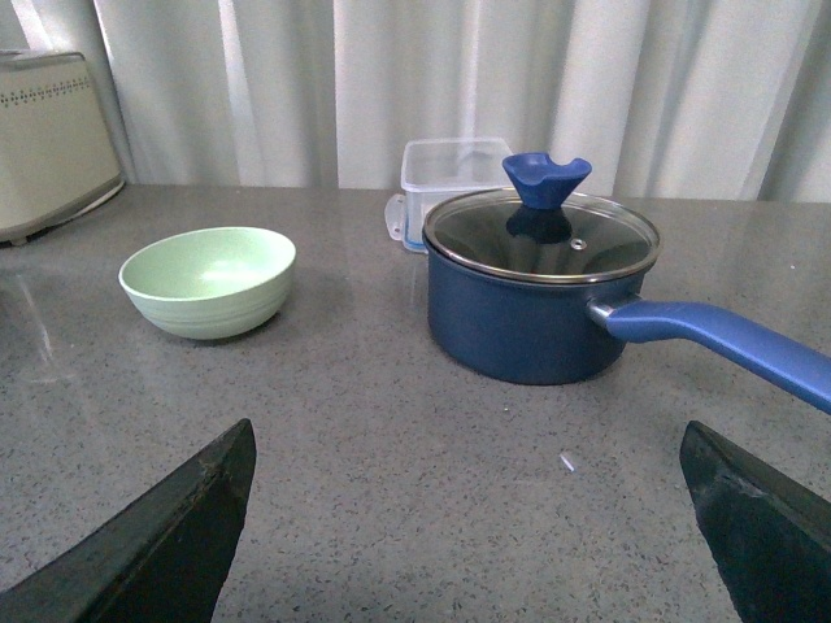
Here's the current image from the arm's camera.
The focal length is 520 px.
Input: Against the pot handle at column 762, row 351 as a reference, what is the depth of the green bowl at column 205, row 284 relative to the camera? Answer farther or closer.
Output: farther
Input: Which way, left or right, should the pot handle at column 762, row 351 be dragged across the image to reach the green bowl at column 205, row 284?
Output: left
